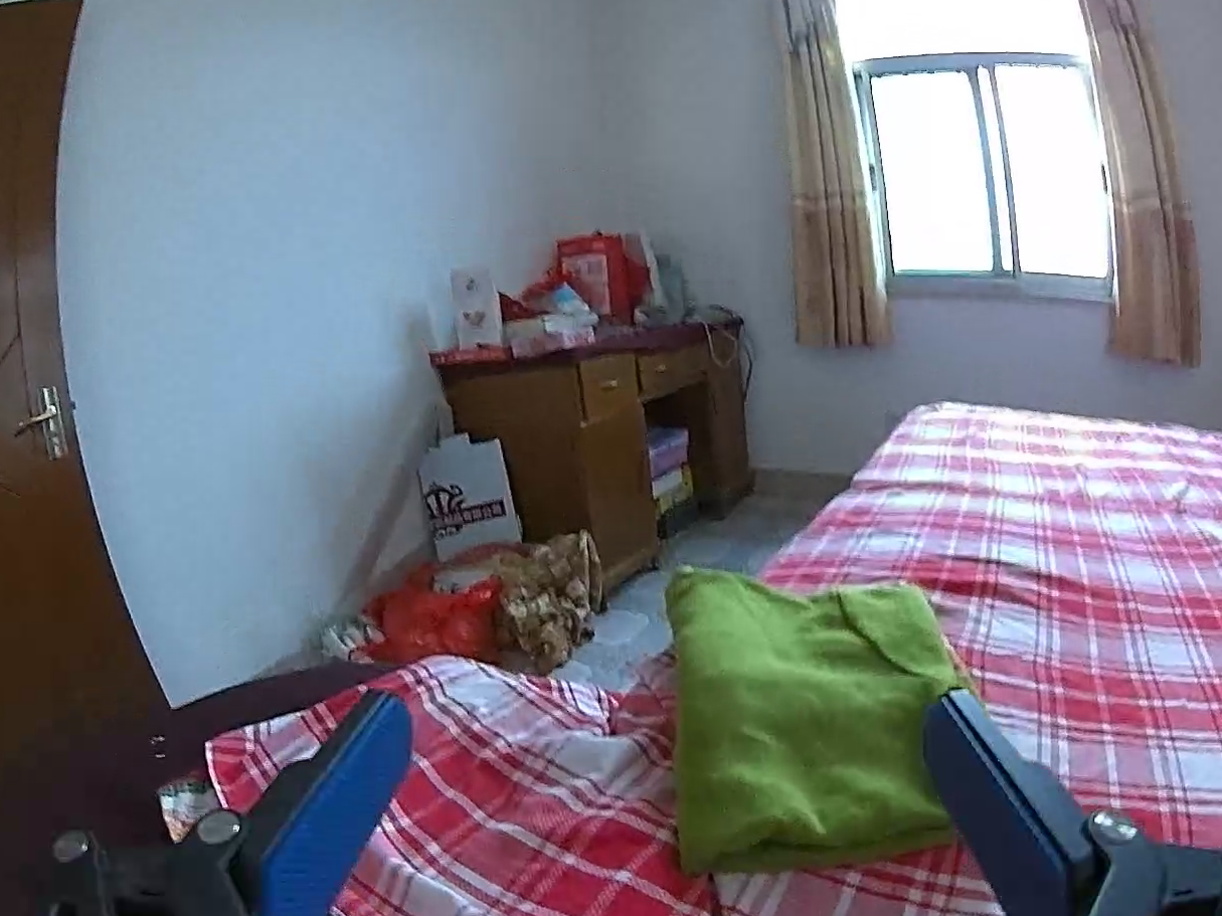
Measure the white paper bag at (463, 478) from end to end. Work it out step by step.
True span ≈ 34.2 cm
Edges: (453, 437), (479, 544)
Span in the image = √((479 - 453)² + (544 - 437)²) = 110 px
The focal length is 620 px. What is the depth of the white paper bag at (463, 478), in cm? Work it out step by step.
Distance from the camera = focal length · true span / span in the image = 620 · 34.2 / 110 = 192.8 cm
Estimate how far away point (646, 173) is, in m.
2.48
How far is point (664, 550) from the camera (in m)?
2.20
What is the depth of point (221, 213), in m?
1.16
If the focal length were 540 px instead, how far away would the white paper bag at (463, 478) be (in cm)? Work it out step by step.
Distance from the camera = focal length · true span / span in the image = 540 · 34.2 / 110 = 167.9 cm
